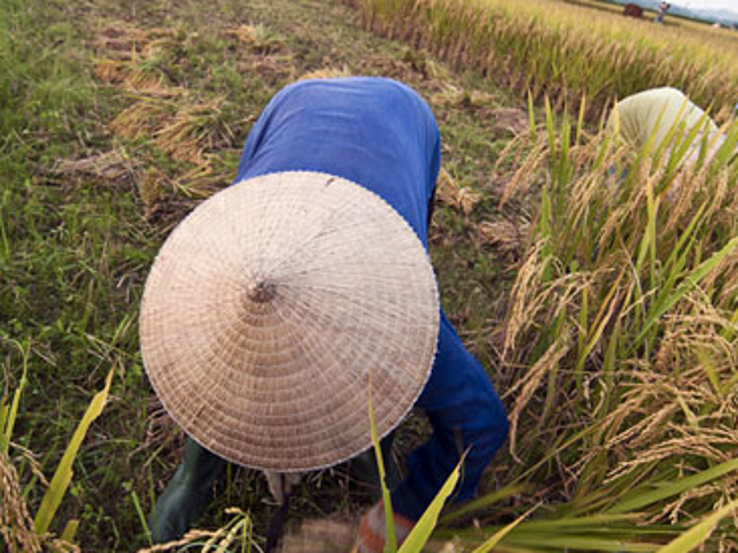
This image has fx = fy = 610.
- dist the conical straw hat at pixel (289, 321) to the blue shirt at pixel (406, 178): 52.3 centimetres
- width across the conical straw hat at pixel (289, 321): 38.9 centimetres
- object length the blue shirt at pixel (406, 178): 79.9 centimetres
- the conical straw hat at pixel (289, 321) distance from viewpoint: 75.6 centimetres
